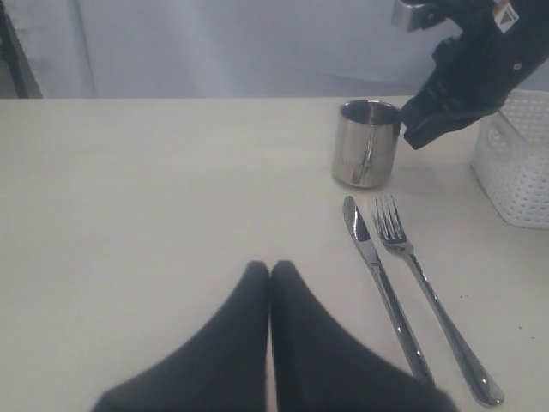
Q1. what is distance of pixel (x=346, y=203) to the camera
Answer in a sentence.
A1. From where the picture was taken, pixel (x=346, y=203) is about 17.4 inches away.

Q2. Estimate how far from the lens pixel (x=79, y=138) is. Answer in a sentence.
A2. The camera sees pixel (x=79, y=138) at a depth of 22.4 inches.

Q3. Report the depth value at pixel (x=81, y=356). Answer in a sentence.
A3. Seen from the camera, pixel (x=81, y=356) lies at a depth of 11.9 inches.

